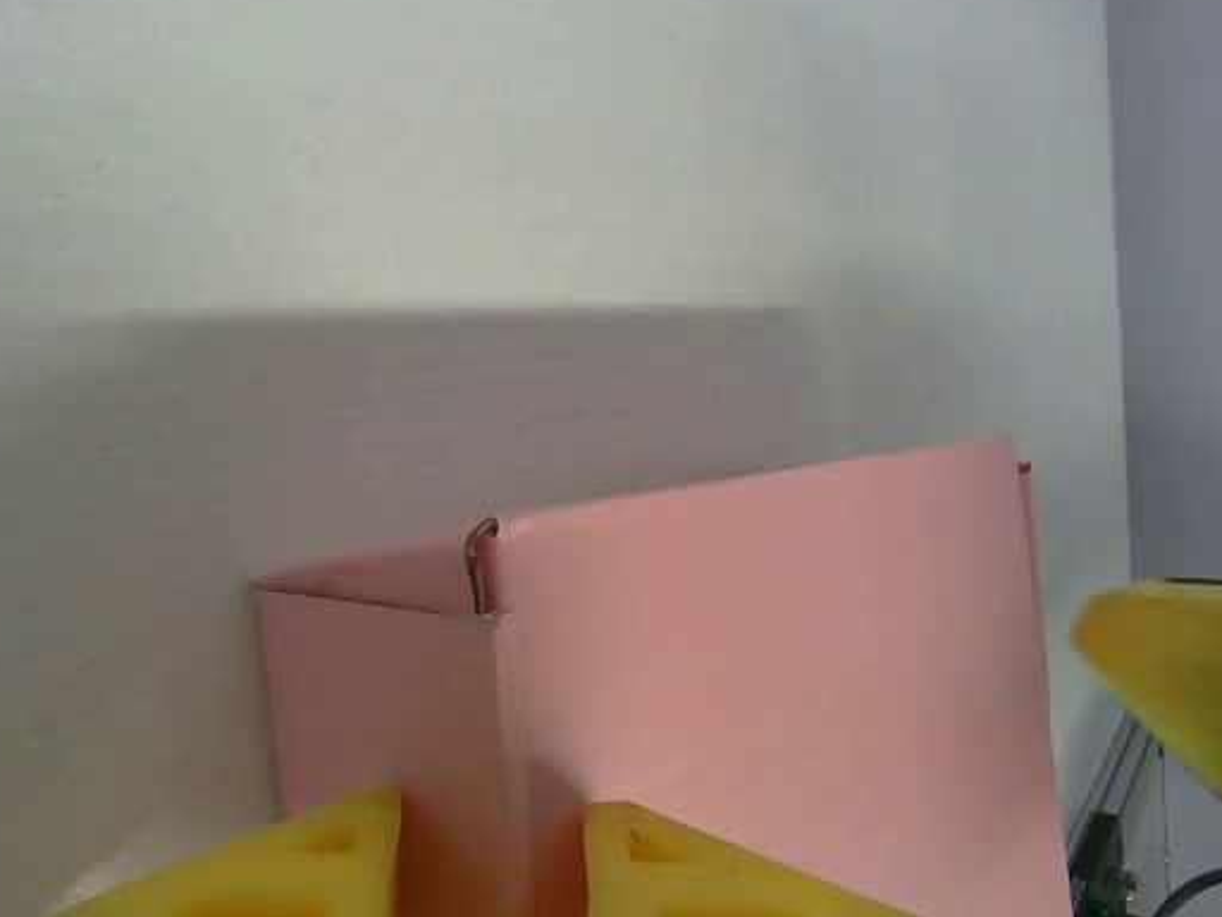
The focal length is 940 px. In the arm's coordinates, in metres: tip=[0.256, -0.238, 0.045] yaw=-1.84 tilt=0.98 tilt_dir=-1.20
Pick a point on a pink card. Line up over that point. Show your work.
Pink card: at (786, 660)
Going straight down, the gripper lands at: (310, 794)
Gap right in the image ≈ 0.034 m
Gap up in the image ≈ 0.017 m
Image right, in the arm's axes = (cos(yaw), sin(yaw)) = (cos(-1.84), sin(-1.84)) = (-0.266, -0.964)
Image up, in the arm's axes = (-sin(yaw), cos(yaw)) = (0.964, -0.266)
Move = gap right × image right + gap up × image up = 0.034 × (-0.266, -0.964) + 0.017 × (0.964, -0.266) = (0.007, -0.037) m
New position = tip + move = (0.256, -0.238) + (0.007, -0.037) = (0.263, -0.275) m
Length of the move = √(0.007² + (-0.037)²) = 0.038 m
Already lined up (within 0.02 m)? 0.038 ≥ 0.02, so no
